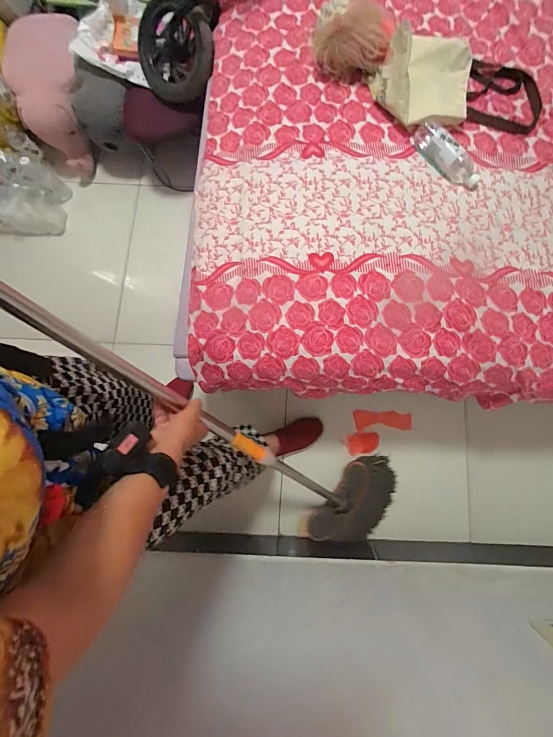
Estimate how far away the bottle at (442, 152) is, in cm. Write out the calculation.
Edges: (418, 127), (476, 187)
True size ≈ 19.1 cm
Size in pixels = √((476 - 418)² + (187 - 127)²) = 83 px
Focal length ≈ 340 px
Depth = focal length × true size / size in pixels = 340 × 19.1 / 83 = 78.2 cm
